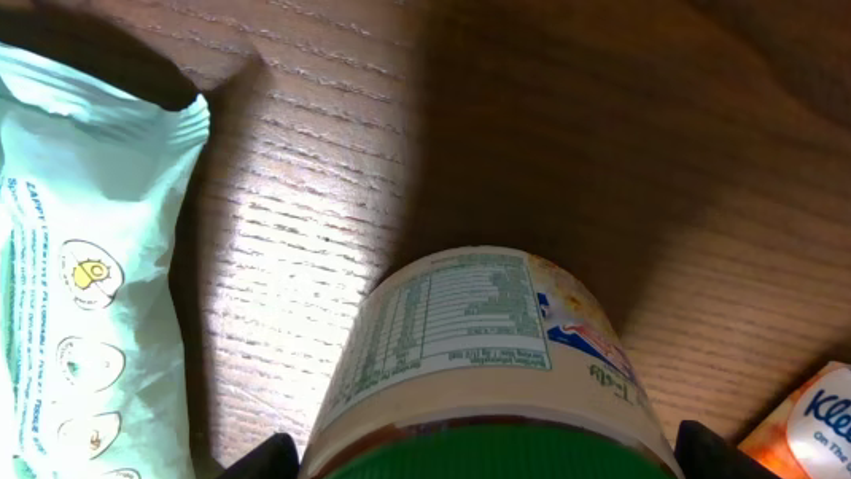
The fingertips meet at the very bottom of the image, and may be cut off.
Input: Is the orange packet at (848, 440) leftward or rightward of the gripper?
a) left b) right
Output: b
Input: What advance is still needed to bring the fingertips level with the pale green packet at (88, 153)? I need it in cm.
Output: 1.8 centimetres
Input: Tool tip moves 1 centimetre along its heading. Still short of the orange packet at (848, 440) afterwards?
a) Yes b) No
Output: a
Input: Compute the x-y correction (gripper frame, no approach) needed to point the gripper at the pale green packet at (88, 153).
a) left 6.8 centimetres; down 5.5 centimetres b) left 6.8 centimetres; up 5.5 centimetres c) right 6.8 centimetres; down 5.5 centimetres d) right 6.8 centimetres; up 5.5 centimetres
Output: b
